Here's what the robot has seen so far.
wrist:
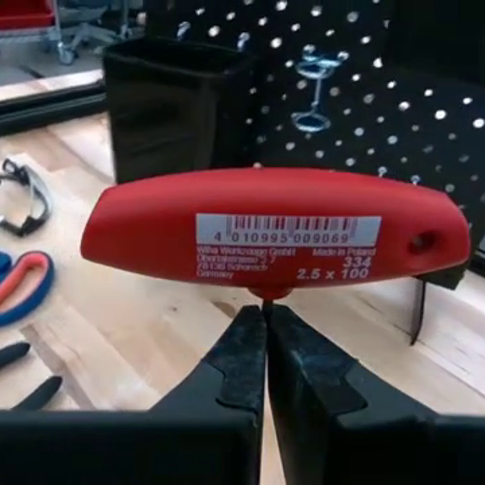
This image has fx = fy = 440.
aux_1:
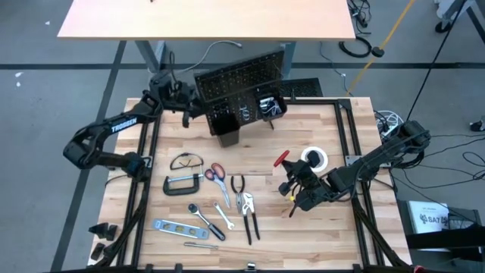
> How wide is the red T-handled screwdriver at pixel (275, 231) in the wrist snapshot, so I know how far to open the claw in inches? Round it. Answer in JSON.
{"answer_in": 1}
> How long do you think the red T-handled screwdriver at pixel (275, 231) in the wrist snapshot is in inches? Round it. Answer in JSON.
{"answer_in": 3}
